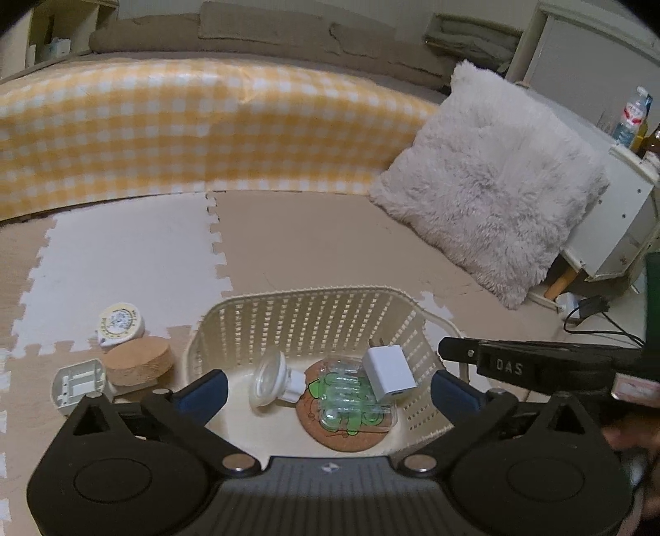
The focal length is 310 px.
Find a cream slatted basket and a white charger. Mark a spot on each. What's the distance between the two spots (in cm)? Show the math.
Cream slatted basket: at (312, 324), depth ≈ 27.6 cm
White charger: at (386, 365), depth ≈ 27.0 cm
Offset in the image plane ≈ 7.6 cm
Depth offset = 27.6 - 27.0 = 0.6 cm
Distance = sqrt(offset in the image plane^2 + depth offset^2) = sqrt(7.6^2 + 0.6^2) = 7.6 cm
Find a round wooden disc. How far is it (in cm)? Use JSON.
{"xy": [136, 361], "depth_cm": 21.3}
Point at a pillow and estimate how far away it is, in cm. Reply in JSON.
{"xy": [493, 181], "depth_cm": 42.1}
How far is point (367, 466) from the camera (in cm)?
5.9
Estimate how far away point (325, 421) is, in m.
0.25
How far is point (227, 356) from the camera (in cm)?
25.7
